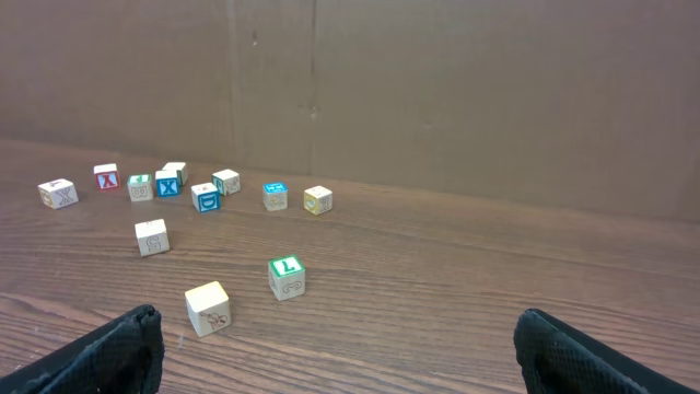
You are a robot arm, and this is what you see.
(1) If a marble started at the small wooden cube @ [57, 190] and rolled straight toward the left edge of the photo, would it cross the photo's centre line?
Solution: no
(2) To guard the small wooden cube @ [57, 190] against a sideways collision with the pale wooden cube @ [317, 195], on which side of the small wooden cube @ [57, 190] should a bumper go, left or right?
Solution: right
